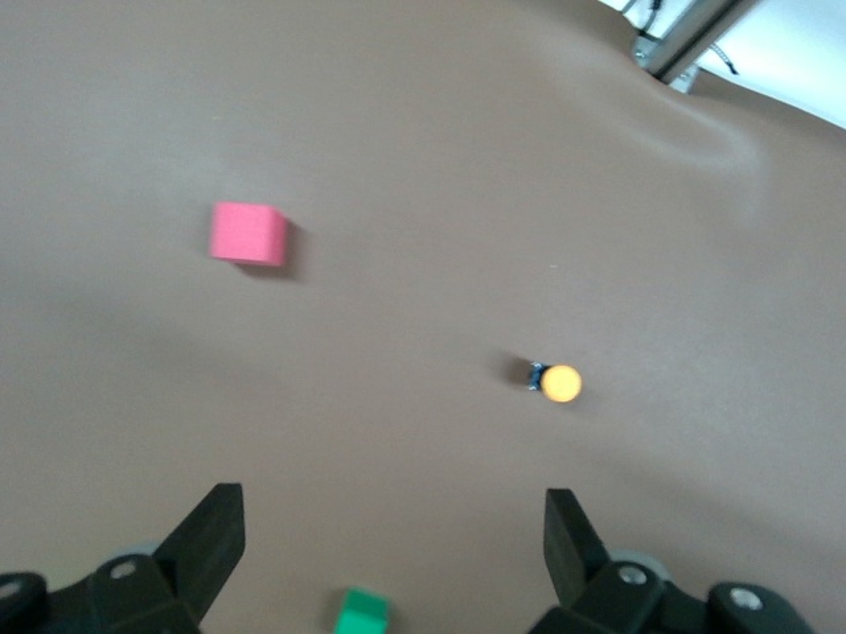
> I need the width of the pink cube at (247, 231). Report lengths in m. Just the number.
0.075
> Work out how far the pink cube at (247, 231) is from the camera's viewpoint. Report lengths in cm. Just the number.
53.8
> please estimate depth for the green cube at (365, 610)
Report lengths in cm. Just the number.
56.6
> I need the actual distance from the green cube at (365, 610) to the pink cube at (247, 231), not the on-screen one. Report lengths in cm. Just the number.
43.5
